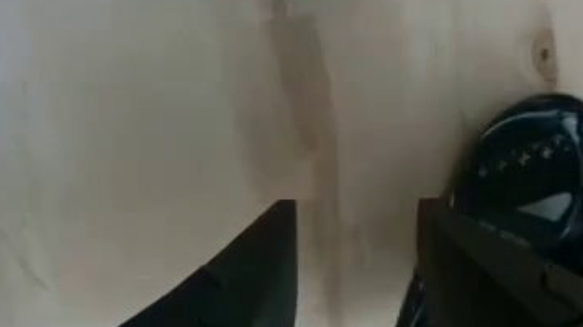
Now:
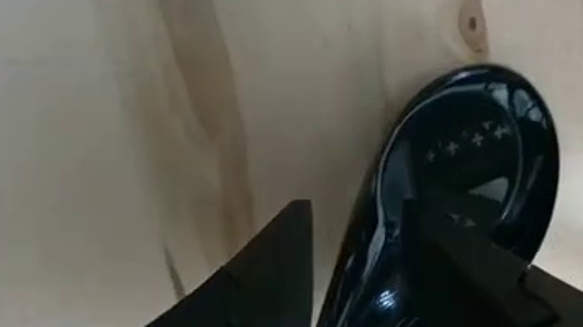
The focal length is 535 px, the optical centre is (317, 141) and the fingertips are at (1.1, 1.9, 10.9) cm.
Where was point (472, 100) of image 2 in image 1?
[544, 127]
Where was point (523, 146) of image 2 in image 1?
out of view
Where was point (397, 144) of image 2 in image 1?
[471, 166]
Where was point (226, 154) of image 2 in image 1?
[320, 170]
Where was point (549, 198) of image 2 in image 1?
out of view
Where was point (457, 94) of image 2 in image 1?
[527, 119]
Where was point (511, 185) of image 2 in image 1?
[570, 208]
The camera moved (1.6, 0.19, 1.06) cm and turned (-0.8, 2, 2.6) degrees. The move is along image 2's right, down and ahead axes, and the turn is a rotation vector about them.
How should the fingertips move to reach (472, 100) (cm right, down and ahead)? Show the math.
Same point in image 1: (544, 127)
Lens distortion: small
With the camera's turn undone = (544, 127) rotated by (0.8, -2, -2.6) degrees = (521, 110)
Shift in x = 521 - 472 = 49 px
Pixels from centre = 521 - 317 = 204 px
Depth = (focal length * move right - pixels from centre * move ahead) / shift = (535 * 1.6 - 204 * 1.06) / 49 = (856 - 216.24) / 49 = 639.76 / 49 = 13.1 cm
Right of the camera = (x - centre x) * depth / focal length = (472 - 317) * 13.1 / 535 = 3.8 cm
Down from the camera = (y - centre y) * depth / focal length = (100 - 141) * 13.1 / 535 = -1.0 cm
Offset = (right, down, depth) - fingertips = (3.8, -1.0, 13.1) - (1.1, 1.9, 10.9) = (2.7, -2.9, 2.2) cm
Between the fingers? no
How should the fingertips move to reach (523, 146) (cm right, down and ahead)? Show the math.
Same point in image 1: out of view, so can't triangulate
Depth ~ 12.6 cm
Right of the camera = (x - centre x) * depth / focal length = (523 - 317) * 12.6 / 535 = 4.9 cm
Down from the camera = (y - centre y) * depth / focal length = (146 - 141) * 12.6 / 535 = 0.1 cm
Offset = (right, down, depth) - fingertips = (4.9, 0.1, 12.6) - (1.1, 1.9, 10.9) = (3.8, -1.8, 1.7) cm
Between the fingers? no
